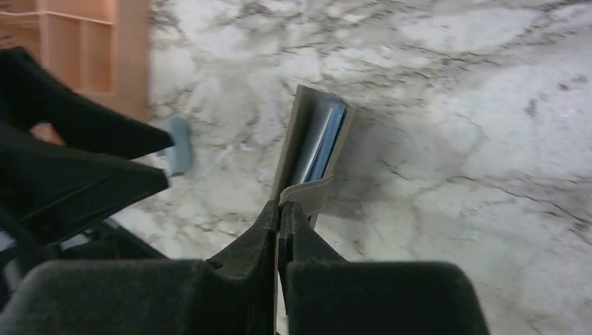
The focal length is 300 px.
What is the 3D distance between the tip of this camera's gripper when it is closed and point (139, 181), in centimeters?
10.5

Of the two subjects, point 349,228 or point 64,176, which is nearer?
point 64,176

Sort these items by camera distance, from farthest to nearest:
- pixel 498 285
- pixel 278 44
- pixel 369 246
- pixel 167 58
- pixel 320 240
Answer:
pixel 167 58
pixel 278 44
pixel 369 246
pixel 498 285
pixel 320 240

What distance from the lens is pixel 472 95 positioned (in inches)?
7.51

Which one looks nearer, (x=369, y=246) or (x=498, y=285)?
(x=498, y=285)

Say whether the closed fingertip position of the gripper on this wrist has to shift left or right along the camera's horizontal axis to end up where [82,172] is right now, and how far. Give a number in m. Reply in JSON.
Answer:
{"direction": "left", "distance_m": 0.121}

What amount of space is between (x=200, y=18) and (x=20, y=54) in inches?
6.52

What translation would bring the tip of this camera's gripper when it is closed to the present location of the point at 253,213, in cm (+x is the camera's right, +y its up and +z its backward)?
(-3.9, -2.6, -15.8)

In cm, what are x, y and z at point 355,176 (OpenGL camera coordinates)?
(4.6, -0.6, -24.1)

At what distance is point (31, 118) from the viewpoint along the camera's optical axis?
0.703ft

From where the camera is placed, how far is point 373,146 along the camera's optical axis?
0.757ft

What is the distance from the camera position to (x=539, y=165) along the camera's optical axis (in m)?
0.175

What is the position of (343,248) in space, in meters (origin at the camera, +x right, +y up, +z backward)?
(0.038, -0.066, -0.254)

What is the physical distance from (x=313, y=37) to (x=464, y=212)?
17.6 centimetres

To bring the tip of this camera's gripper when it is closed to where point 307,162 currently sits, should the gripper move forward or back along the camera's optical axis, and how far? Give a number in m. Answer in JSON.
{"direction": "forward", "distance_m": 0.036}

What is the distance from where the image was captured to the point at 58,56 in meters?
0.352

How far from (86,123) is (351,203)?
0.705 feet

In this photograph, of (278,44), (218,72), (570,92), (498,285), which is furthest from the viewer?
(218,72)

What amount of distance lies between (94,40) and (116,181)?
25.9cm

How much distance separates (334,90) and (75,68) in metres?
0.329

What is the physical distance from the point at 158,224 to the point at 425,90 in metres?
0.366

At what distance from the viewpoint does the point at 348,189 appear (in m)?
0.246

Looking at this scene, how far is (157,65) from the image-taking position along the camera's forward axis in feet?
1.226

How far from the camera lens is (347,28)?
9.16 inches

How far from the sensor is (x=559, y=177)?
17.1 cm

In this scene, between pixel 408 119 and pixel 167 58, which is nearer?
pixel 408 119

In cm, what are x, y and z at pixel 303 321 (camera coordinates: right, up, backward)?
(0.1, -1.5, -3.0)
